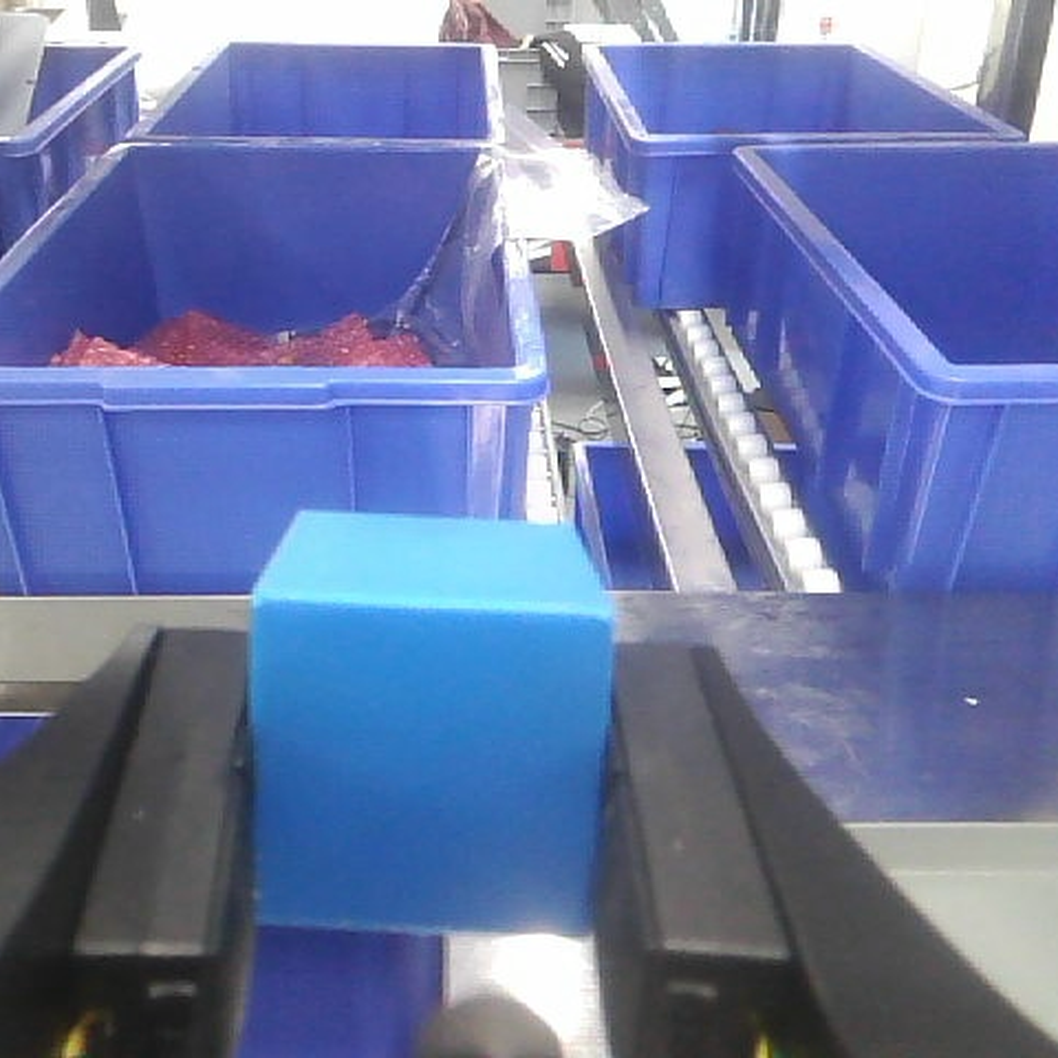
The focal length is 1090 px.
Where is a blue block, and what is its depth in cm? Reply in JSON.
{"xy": [426, 772], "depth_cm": 10.4}
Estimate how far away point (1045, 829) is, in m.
0.41
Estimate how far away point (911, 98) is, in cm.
110.7
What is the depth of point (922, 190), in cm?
92.1
